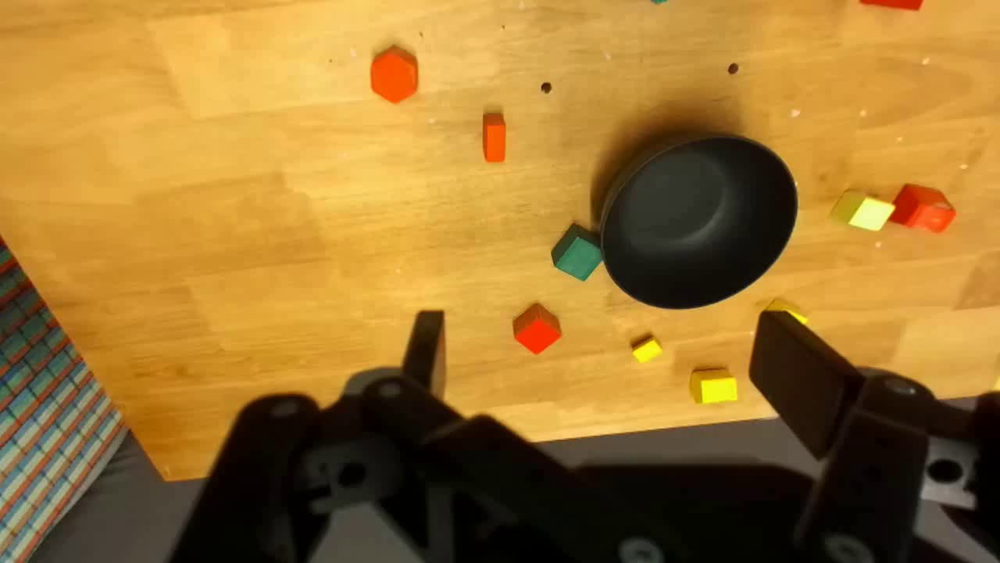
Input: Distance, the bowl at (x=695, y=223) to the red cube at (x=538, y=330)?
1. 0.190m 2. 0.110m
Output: 1.
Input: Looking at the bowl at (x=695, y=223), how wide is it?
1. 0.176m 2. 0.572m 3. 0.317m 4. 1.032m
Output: 1.
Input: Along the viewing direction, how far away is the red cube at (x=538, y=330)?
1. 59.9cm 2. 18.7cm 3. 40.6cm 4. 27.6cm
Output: 1.
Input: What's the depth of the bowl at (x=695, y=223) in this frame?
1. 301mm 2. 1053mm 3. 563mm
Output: 3.
